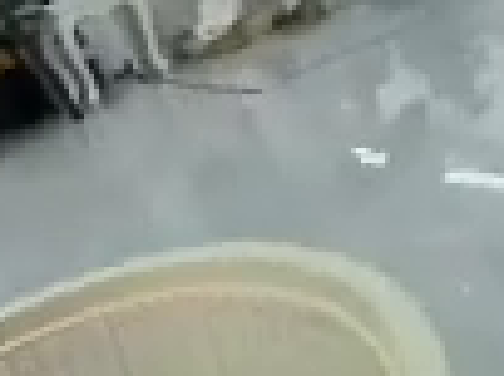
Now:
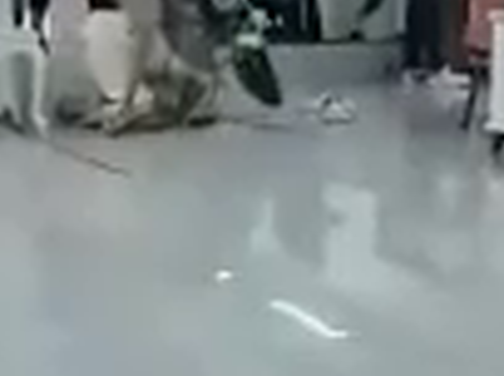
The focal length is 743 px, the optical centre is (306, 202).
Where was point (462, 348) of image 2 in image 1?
out of view
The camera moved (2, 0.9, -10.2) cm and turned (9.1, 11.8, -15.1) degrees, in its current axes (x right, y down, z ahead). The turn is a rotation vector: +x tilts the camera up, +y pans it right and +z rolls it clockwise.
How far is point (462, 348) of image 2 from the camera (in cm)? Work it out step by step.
Match in image 1: out of view, so can't triangulate
Depth ≈ 89.8 cm
